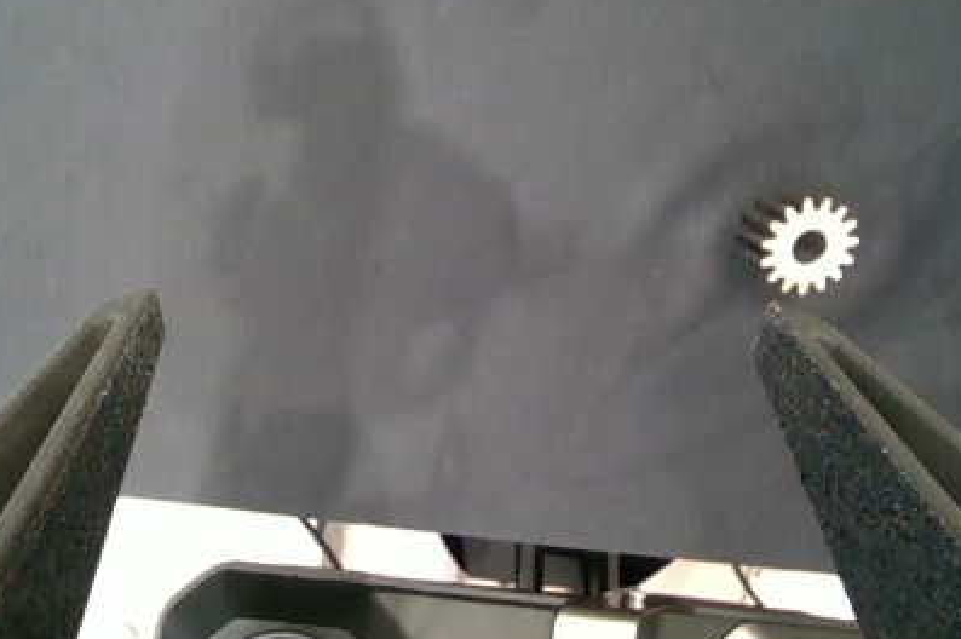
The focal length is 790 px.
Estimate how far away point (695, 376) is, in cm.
37.8
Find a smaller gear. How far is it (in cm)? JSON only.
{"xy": [795, 233], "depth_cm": 32.9}
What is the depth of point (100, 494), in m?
0.103
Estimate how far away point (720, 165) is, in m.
0.342
